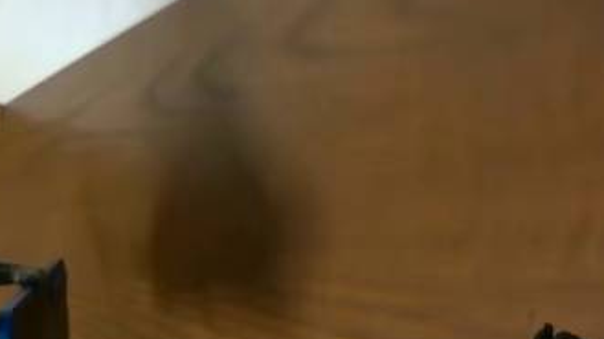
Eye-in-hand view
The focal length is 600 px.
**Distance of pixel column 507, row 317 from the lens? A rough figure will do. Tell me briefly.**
Maybe 270 millimeters.

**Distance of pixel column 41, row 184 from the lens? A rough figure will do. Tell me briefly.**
Maybe 710 millimeters.

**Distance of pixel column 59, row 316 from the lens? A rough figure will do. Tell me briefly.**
Maybe 347 millimeters.

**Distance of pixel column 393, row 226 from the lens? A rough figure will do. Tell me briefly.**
Maybe 326 millimeters.

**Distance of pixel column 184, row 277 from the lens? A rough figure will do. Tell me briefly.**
Maybe 440 millimeters.

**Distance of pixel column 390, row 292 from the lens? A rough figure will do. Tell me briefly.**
Maybe 313 millimeters.

